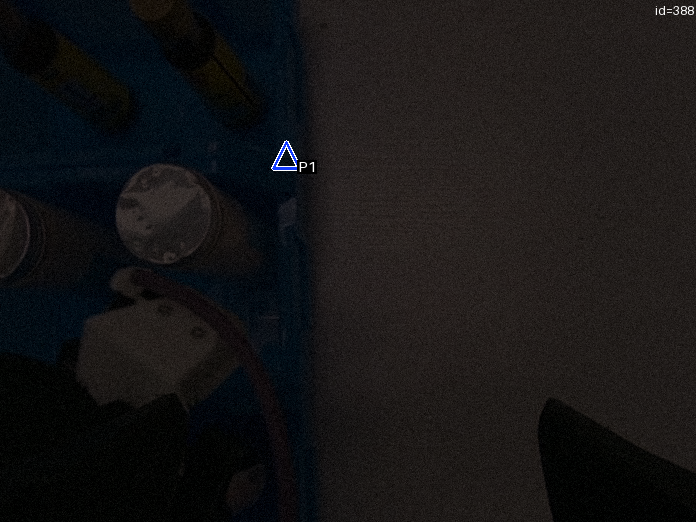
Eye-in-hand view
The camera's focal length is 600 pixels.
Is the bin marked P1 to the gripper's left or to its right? left
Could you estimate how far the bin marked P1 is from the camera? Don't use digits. seventeen inches
